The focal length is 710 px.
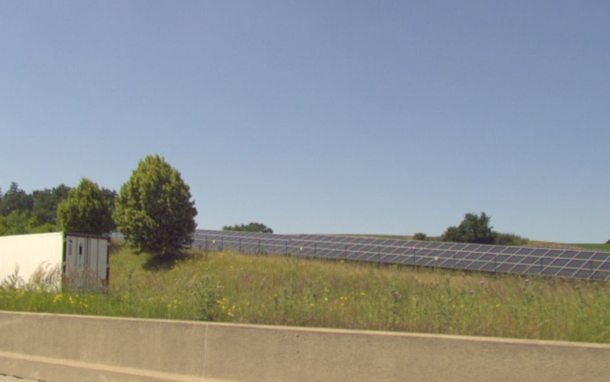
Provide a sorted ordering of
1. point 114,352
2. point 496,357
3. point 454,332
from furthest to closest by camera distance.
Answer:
point 114,352 > point 454,332 > point 496,357

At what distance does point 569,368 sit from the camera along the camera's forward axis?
212 inches

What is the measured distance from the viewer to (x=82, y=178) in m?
62.0

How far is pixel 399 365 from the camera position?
6.28 metres

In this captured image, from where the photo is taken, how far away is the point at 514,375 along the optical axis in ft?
18.6

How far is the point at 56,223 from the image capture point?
200ft

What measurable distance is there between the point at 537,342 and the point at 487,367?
1.50 ft

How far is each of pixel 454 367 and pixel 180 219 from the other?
154ft

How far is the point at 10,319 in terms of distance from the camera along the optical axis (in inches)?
410

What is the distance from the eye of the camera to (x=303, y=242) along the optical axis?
65676 mm

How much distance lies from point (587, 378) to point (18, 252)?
33945 mm

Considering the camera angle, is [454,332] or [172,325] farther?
[172,325]

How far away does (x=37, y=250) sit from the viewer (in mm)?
33783

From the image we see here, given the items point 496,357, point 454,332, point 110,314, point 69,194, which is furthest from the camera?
point 69,194

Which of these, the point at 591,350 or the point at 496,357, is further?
the point at 496,357

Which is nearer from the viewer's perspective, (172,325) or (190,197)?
(172,325)

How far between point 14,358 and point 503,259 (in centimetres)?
4715

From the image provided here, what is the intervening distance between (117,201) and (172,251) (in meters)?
5.54

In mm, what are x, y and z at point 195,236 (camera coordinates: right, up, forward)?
(-8359, -3329, 53667)

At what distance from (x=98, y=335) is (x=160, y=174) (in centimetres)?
4452

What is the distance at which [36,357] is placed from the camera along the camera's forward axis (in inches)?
384

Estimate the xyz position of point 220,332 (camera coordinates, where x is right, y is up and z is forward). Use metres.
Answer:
(-0.93, -1.49, 7.65)

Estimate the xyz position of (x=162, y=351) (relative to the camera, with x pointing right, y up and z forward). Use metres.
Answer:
(-1.66, -1.82, 8.16)
